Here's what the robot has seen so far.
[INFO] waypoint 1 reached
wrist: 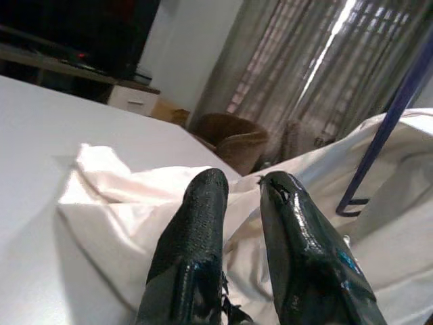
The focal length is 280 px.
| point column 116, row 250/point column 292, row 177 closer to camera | Point column 292, row 177. |
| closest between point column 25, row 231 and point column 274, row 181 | Point column 274, row 181. |
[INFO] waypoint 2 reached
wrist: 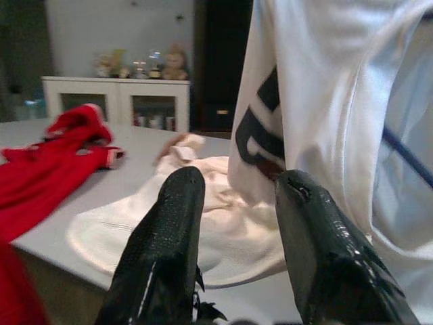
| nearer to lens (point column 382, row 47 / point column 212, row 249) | Point column 382, row 47. |
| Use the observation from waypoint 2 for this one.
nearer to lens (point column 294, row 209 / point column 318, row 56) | Point column 294, row 209. |
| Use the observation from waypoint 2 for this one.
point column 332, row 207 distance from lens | 2.8 inches. |
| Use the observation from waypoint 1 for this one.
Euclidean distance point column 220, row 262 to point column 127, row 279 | 7.5 inches. |
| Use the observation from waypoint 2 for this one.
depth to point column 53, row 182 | 19.3 inches. |
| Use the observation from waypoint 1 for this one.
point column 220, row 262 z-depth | 2.4 inches. |
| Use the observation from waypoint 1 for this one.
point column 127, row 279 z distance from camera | 8.7 inches. |
